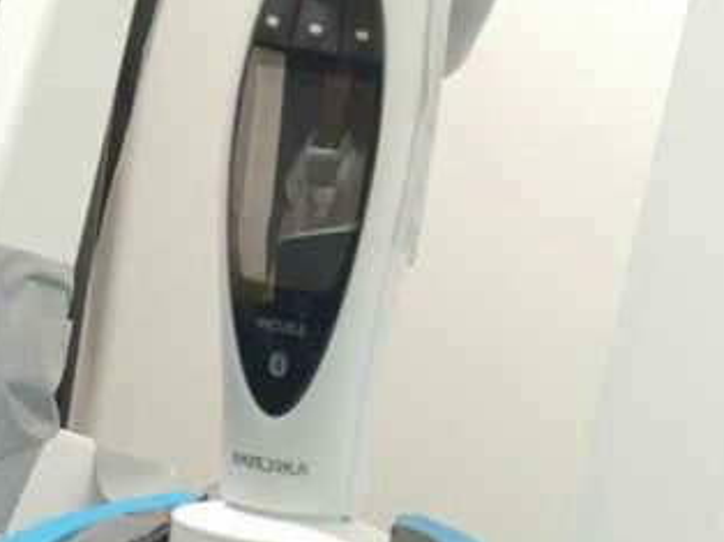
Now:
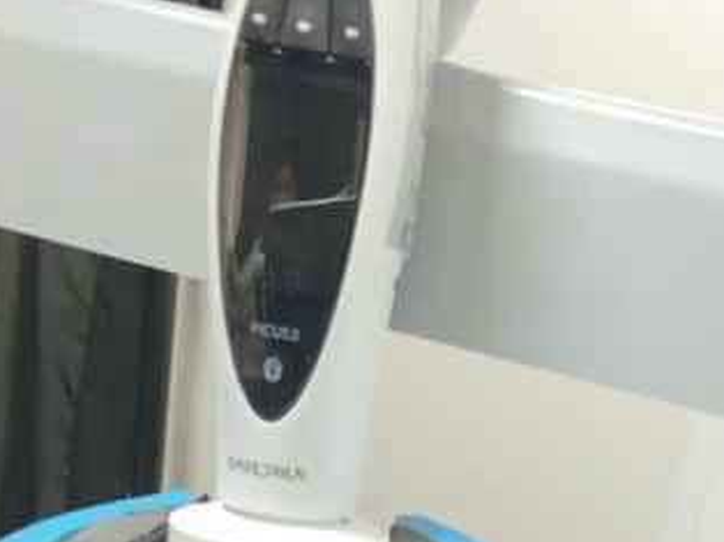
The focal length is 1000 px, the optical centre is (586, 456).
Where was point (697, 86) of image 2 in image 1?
[571, 145]
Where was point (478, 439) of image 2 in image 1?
[380, 459]
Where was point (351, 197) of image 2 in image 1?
moved
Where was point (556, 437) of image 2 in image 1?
[456, 451]
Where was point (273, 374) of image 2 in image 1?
moved
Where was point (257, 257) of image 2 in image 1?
moved
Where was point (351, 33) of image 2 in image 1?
moved
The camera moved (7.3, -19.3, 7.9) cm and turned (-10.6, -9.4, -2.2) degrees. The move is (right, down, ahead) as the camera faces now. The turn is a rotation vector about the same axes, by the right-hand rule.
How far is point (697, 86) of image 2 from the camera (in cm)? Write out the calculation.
In image 1: (571, 145)
Lens distortion: small
Without the rotation = (571, 145) rotated by (10.6, 9.4, 2.2) degrees = (759, -76)
Shift in y = -76 - 86 = -162 px
Pixels from centre = -76 - 456 = -532 px
Depth = (focal length * move down - pixels from centre * move ahead) / shift = (1000 * (-19.3) - (-532) * 7.9) / (-162) = (-19300 - (-4202.8)) / (-162) = -15097.2 / (-162) = 93.2 cm
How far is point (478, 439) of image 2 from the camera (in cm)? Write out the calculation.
In image 1: (380, 459)
Lens distortion: small
Without the rotation = (380, 459) rotated by (10.6, 9.4, 2.2) degrees = (549, 269)
Shift in y = 269 - 439 = -170 px
Pixels from centre = 269 - 456 = -187 px
Depth = (focal length * move down - pixels from centre * move ahead) / shift = (1000 * (-19.3) - (-187) * 7.9) / (-170) = (-19300 - (-1477.3)) / (-170) = -17822.7 / (-170) = 104.8 cm
